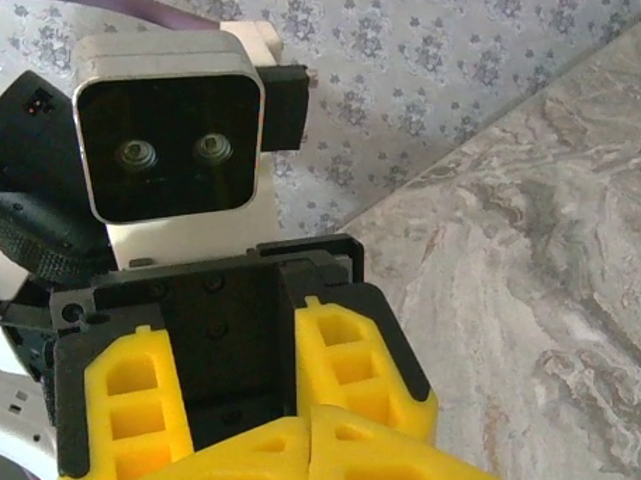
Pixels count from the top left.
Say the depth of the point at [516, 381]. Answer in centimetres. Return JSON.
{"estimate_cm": 44.6}

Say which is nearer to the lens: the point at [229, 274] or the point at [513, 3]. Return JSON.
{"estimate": "point at [229, 274]"}

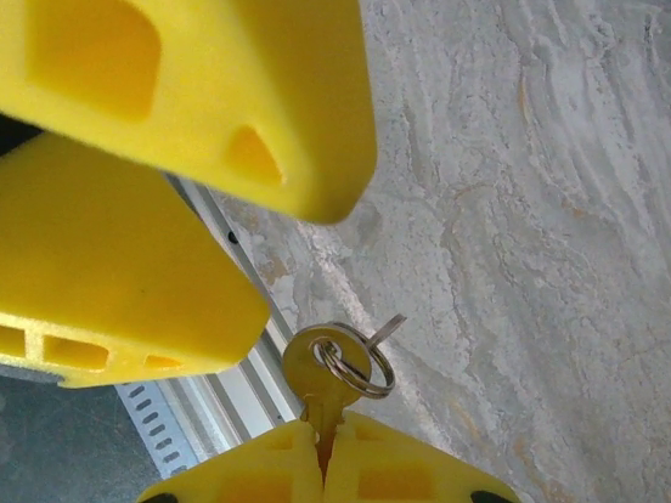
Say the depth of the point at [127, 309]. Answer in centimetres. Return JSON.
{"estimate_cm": 7.5}

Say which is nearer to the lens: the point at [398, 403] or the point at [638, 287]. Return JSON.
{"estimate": "point at [638, 287]"}

